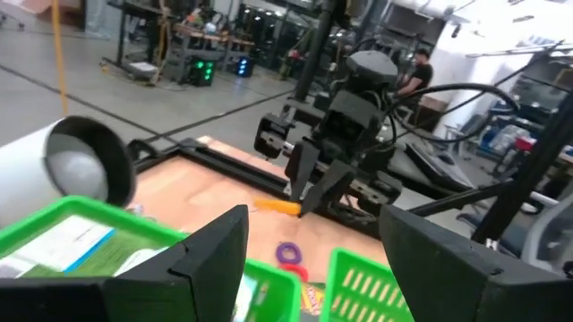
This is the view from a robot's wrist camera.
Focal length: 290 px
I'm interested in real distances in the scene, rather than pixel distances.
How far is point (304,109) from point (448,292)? Approximately 1025 millimetres
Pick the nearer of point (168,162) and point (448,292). Point (448,292)
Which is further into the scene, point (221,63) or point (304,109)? Point (221,63)
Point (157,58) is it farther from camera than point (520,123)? Nope
